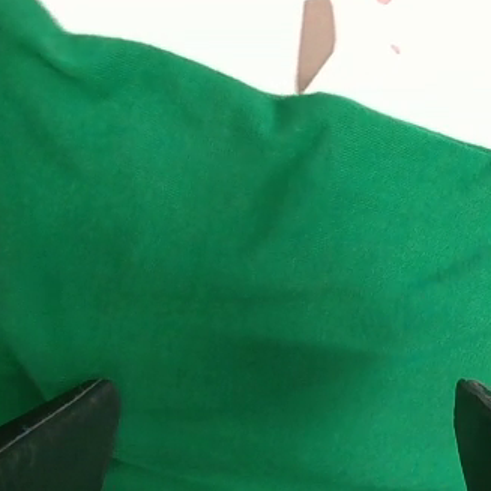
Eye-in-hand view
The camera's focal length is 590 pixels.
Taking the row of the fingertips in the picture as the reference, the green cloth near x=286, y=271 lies above it.
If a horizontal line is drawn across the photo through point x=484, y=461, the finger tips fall above it.
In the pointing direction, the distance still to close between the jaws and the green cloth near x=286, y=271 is 1.3 inches.
